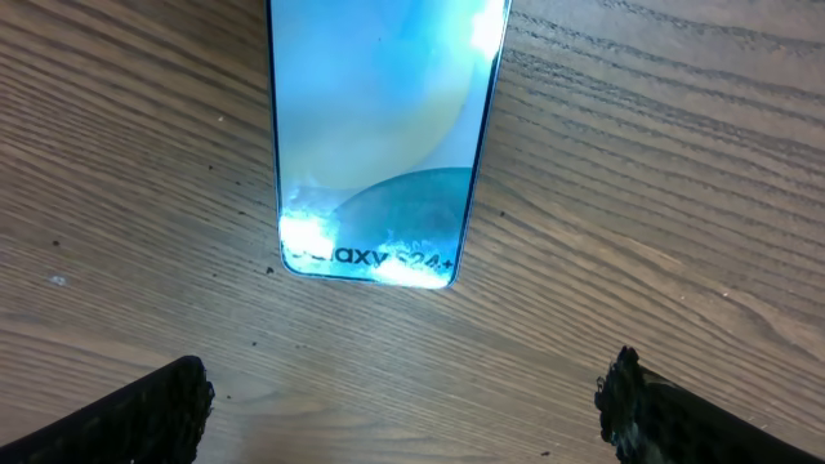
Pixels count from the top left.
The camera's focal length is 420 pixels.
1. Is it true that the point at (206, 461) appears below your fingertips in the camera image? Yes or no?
yes
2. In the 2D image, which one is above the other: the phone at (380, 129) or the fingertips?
the phone at (380, 129)
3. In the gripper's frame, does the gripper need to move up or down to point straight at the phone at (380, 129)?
up
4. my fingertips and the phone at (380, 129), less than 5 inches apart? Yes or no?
yes
